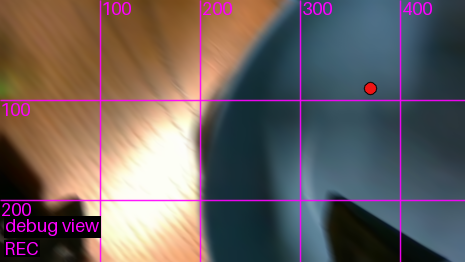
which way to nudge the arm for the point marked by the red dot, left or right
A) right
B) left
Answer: A)
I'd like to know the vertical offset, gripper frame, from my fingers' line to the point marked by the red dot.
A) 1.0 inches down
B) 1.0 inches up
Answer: B)
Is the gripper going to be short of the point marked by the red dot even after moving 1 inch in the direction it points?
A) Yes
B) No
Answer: A)
